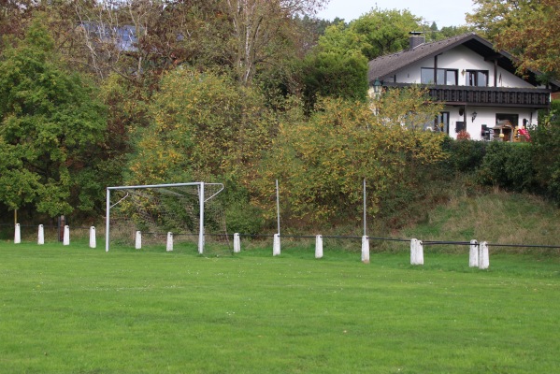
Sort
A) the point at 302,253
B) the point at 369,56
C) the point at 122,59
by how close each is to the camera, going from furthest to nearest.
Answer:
the point at 369,56 → the point at 122,59 → the point at 302,253

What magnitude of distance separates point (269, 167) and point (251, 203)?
1.86 m

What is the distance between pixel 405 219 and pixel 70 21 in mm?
25694

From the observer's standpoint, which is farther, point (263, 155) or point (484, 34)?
point (484, 34)

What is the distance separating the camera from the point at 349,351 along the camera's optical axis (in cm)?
970

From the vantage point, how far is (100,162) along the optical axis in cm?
4259

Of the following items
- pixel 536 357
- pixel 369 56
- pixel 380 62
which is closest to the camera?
pixel 536 357

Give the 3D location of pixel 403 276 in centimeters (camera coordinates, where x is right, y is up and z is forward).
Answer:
(316, -229, 1996)

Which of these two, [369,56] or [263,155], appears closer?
[263,155]

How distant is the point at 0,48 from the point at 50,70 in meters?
8.23

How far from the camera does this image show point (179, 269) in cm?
2175

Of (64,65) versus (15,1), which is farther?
(15,1)

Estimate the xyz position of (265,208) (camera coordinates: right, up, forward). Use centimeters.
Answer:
(-63, -94, 3494)

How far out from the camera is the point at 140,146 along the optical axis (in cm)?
3871

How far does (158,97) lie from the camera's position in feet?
133

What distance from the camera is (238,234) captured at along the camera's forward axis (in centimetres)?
3012

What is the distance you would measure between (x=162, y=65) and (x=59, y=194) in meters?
11.2

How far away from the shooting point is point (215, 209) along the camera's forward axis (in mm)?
34311

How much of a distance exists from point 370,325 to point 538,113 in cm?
3895

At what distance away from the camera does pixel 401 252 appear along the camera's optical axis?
2936 cm

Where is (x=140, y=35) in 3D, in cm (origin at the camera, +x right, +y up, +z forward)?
(-835, 911, 4665)

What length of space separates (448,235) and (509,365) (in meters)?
22.5

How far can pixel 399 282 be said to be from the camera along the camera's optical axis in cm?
1802
